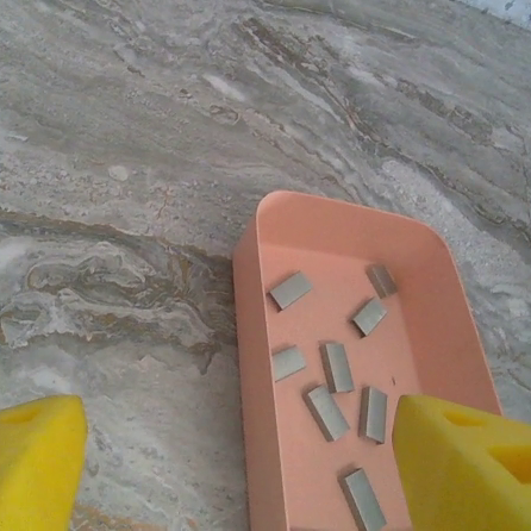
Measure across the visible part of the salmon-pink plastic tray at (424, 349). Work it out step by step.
Real size ≈ 14.9 cm
Opposite edges: (358, 206), (376, 496)
Apparent size = √((376 − 358)² + (496 − 206)²) = 291 px
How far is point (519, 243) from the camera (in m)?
0.393
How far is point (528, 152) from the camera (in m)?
0.482
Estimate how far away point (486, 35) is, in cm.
58.8
